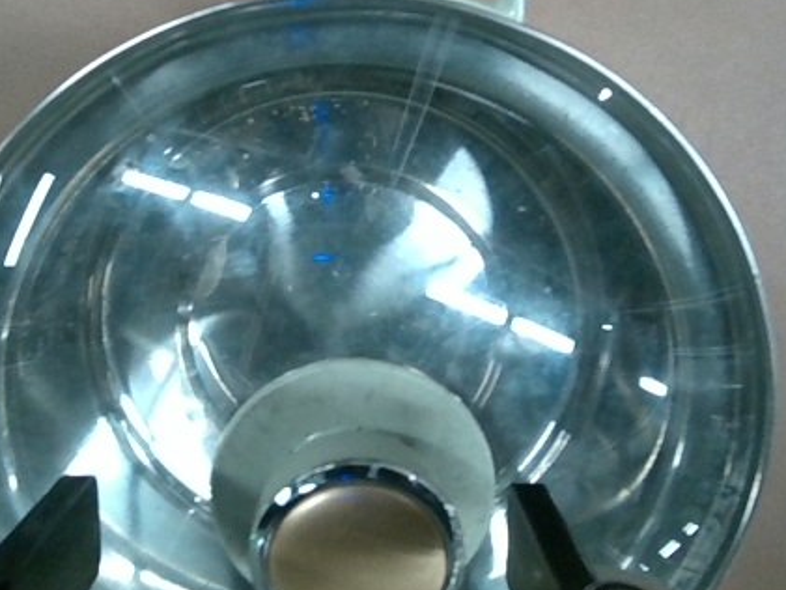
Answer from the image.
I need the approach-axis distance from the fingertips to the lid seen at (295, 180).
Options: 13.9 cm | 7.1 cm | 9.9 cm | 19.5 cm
9.9 cm
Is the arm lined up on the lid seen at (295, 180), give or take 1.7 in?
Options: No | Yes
No
